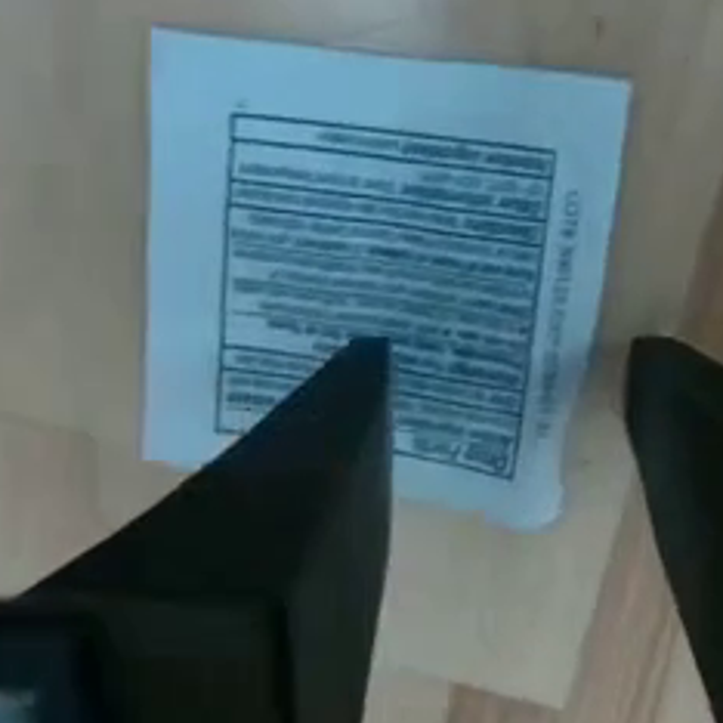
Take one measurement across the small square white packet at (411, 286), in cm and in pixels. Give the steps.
Real span ≈ 4.2 cm
Endpoints: (146, 256), (597, 307)
Span in the image = √((597 − 146)² + (307 − 256)²) = 454 px
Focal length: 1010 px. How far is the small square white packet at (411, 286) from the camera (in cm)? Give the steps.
Depth = focal length × real span ÷ span in the image = 1010 × 4.2 ÷ 454 = 9.3 cm
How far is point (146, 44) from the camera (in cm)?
8.9
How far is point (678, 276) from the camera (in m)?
0.090
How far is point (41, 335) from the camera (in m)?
0.098
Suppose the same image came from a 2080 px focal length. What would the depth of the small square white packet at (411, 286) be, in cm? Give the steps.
Depth = focal length × real span ÷ span in the image = 2080 × 4.2 ÷ 454 = 19.2 cm
